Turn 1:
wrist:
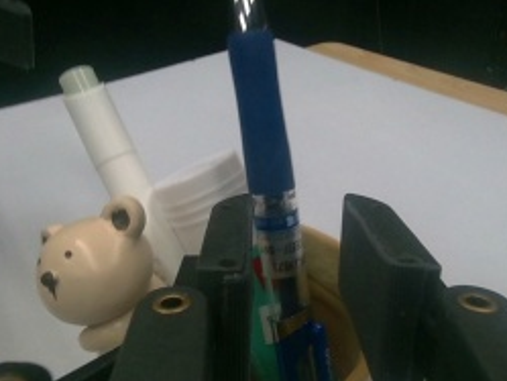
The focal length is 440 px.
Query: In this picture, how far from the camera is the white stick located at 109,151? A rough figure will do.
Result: Around 5 in
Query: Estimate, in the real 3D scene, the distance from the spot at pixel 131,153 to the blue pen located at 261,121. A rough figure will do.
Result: Around 2 in
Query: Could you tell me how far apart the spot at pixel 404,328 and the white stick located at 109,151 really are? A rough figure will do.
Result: Around 4 in
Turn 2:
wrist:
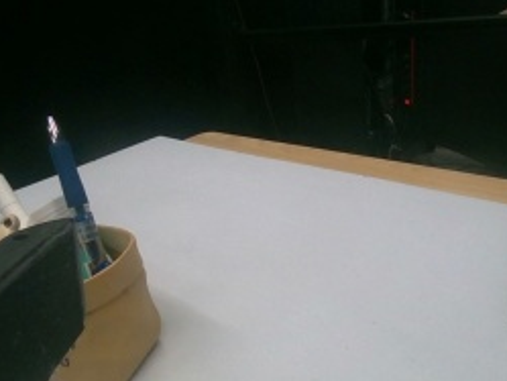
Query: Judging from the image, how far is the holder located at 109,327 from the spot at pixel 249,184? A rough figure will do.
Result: Around 12 in
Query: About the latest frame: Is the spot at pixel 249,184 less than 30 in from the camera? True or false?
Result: True
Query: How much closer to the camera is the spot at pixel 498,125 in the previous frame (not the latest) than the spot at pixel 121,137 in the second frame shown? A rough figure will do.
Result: 39 in
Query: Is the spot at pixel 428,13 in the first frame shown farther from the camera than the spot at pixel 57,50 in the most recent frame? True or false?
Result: True
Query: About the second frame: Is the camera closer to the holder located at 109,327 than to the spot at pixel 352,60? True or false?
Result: True
